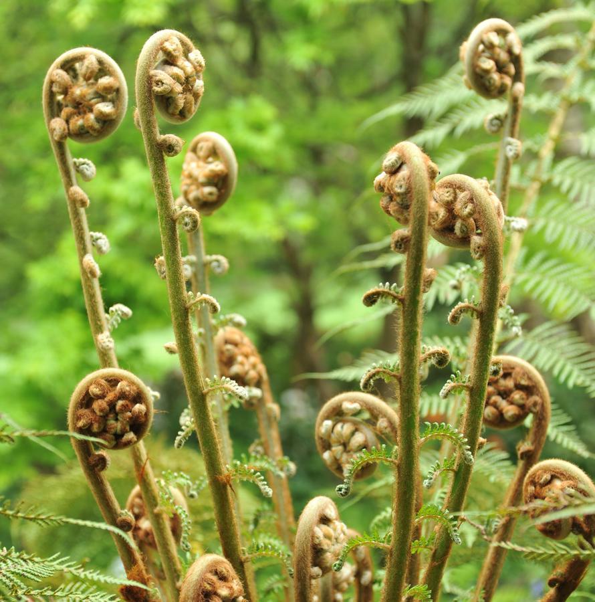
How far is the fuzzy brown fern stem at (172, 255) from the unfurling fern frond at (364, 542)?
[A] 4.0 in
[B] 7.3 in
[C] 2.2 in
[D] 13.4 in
[B] 7.3 in

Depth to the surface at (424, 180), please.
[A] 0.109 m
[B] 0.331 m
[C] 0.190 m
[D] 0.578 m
[D] 0.578 m

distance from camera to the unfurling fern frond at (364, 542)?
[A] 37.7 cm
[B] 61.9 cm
[B] 61.9 cm

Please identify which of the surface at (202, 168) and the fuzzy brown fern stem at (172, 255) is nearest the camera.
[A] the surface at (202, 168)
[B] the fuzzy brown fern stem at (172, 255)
[B] the fuzzy brown fern stem at (172, 255)

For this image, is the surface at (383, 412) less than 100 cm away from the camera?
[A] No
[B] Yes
[B] Yes

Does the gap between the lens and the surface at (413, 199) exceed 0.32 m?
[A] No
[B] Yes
[B] Yes

